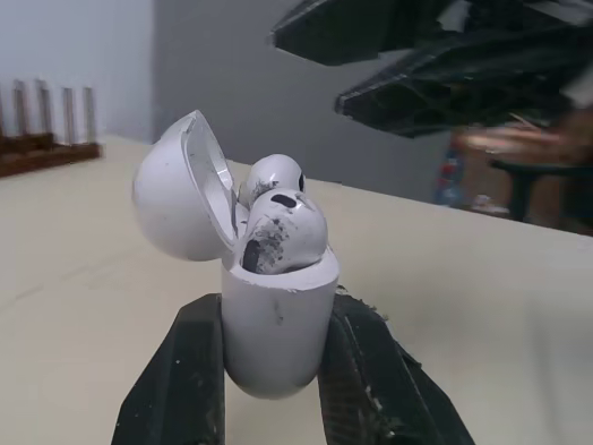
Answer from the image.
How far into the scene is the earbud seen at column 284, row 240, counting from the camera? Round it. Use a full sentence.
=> Along the camera's viewing axis, the earbud seen at column 284, row 240 is 3 inches out.
